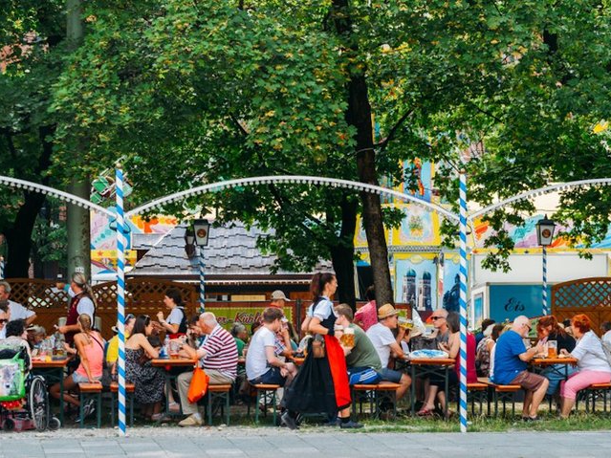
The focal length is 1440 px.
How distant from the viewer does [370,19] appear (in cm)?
2516

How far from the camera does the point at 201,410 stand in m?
19.0

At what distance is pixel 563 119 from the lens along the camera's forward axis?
28.6 meters

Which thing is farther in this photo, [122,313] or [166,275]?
[166,275]

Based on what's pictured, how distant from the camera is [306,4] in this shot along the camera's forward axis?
26.0 meters

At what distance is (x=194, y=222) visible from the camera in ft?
100

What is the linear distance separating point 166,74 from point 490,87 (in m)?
6.74

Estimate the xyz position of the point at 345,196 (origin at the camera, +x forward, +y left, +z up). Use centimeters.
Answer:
(3076, -86, 70)

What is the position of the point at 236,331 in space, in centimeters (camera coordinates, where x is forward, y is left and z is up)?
(2171, 104, -155)

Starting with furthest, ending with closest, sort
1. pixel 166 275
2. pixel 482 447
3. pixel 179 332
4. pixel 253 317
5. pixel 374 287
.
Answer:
pixel 166 275 > pixel 253 317 > pixel 374 287 > pixel 179 332 > pixel 482 447

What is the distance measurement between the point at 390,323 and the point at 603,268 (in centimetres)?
2630

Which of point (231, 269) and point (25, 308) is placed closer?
point (25, 308)

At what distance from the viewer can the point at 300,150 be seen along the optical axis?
24457 millimetres

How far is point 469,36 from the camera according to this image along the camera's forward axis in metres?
24.2

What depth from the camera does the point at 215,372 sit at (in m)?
18.2

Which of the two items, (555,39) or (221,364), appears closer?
(221,364)

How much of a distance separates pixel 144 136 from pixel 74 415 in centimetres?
616

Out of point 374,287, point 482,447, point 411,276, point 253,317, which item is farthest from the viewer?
point 411,276

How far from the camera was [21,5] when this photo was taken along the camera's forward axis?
90.2ft

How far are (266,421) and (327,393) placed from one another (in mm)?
1707

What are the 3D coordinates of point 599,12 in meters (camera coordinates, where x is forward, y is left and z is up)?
(29.35, -6.02, 4.43)

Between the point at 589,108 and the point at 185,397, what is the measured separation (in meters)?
11.5

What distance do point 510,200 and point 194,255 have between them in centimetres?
1883
